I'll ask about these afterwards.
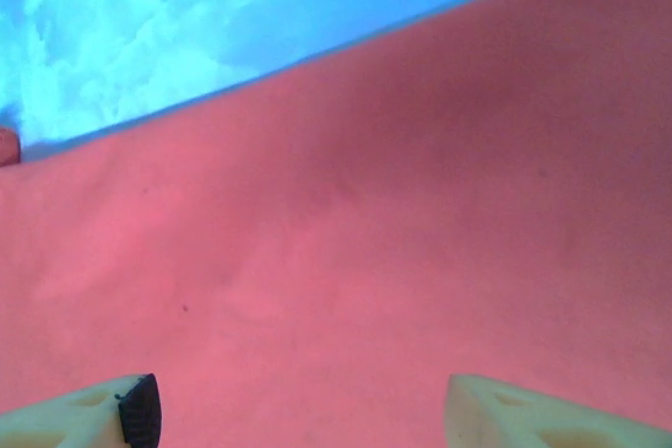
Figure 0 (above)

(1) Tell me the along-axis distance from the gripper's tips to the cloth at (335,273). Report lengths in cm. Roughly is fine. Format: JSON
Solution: {"value_cm": 9}
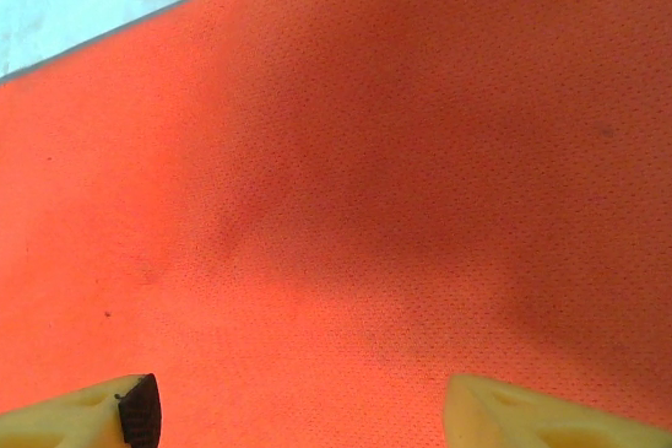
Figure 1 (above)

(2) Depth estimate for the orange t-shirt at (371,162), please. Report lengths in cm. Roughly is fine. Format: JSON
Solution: {"value_cm": 12}
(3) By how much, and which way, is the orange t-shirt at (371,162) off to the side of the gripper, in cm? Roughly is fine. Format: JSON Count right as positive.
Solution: {"right_cm": 2}
